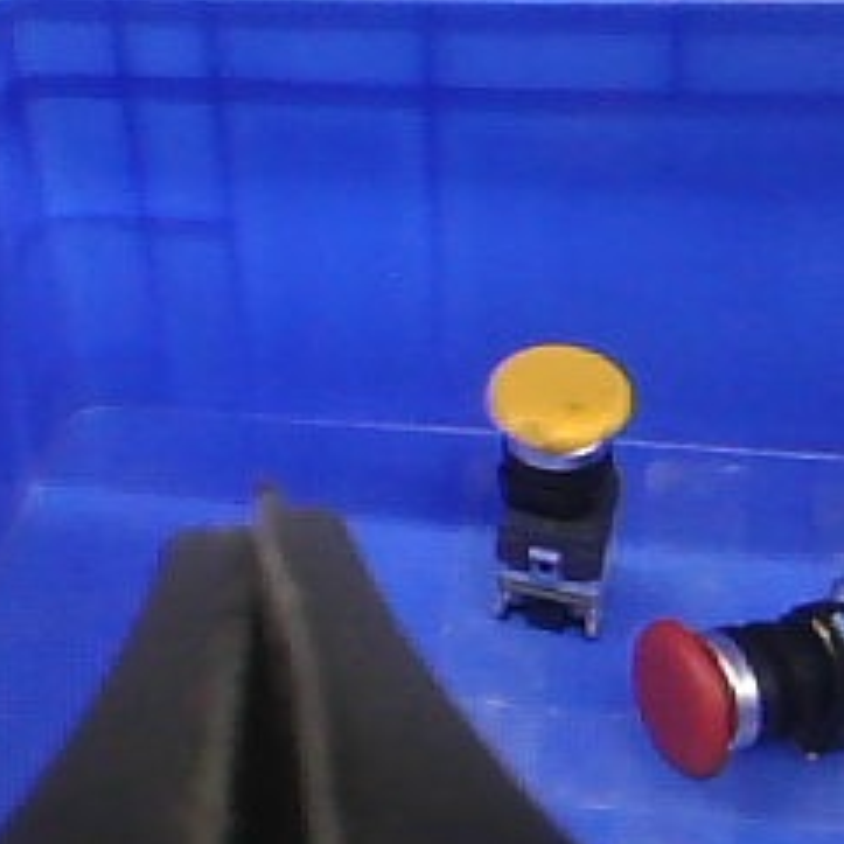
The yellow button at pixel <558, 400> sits 0.459 meters from the camera.
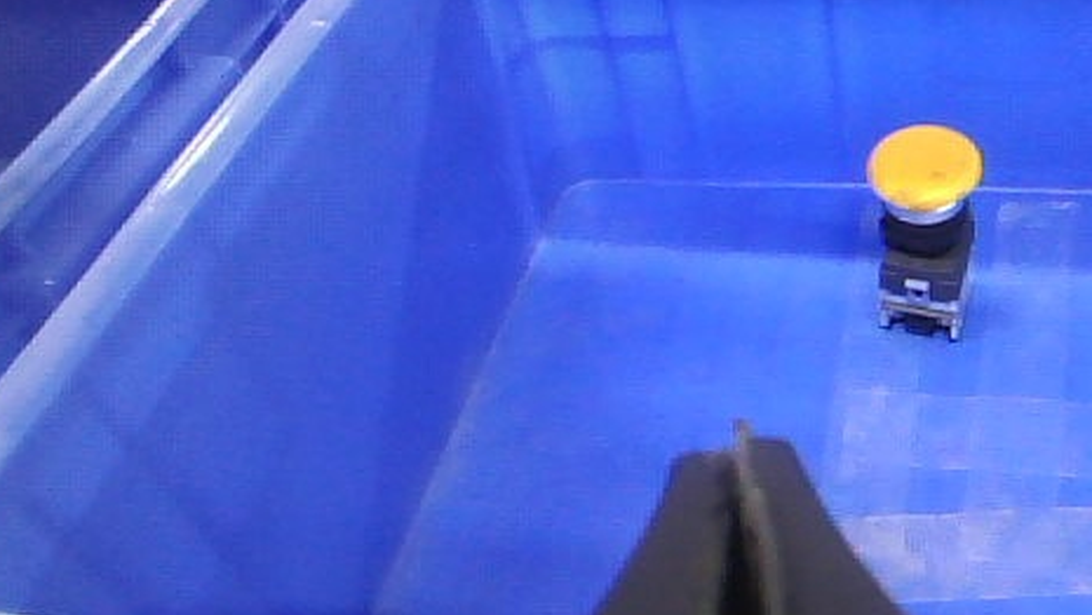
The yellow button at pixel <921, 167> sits 0.393 meters from the camera.
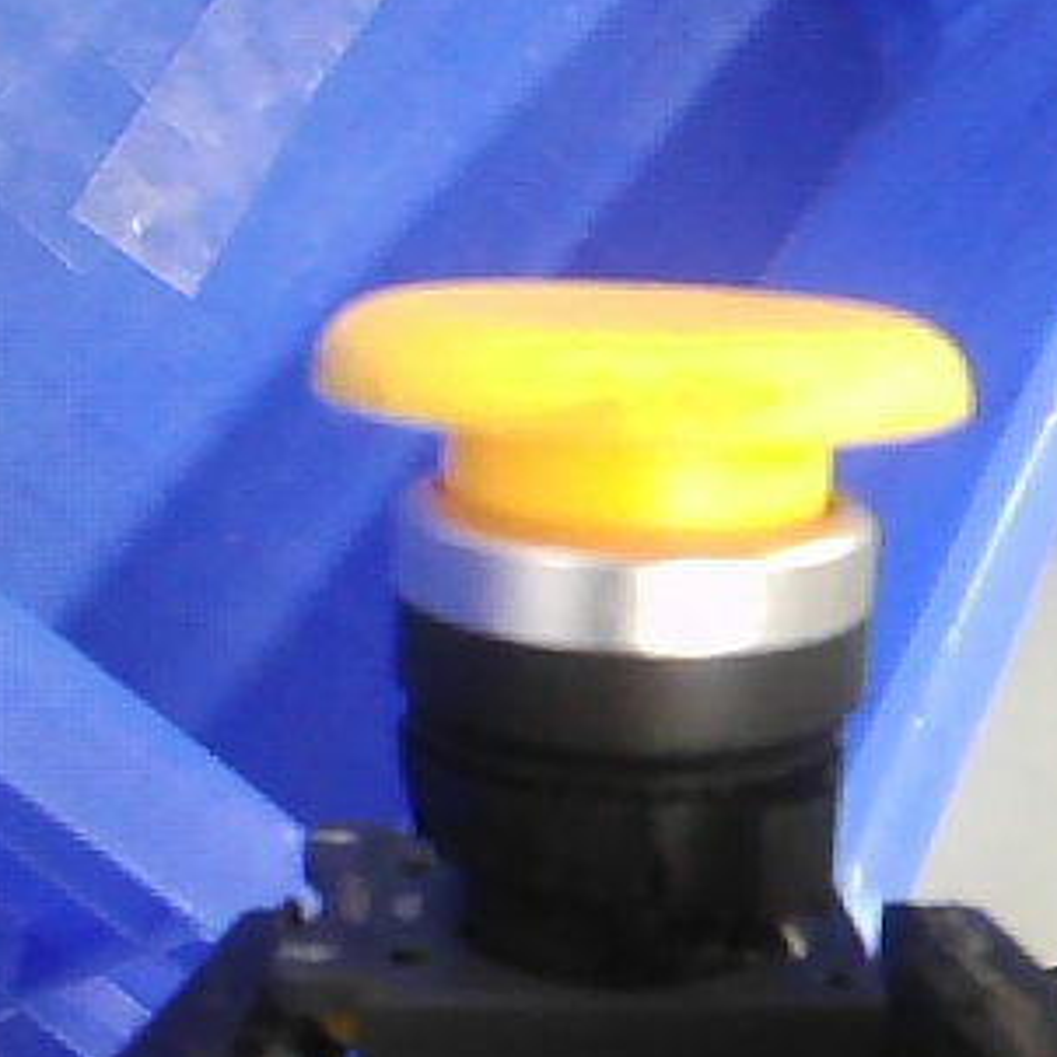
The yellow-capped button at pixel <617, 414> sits 0.097 meters from the camera.
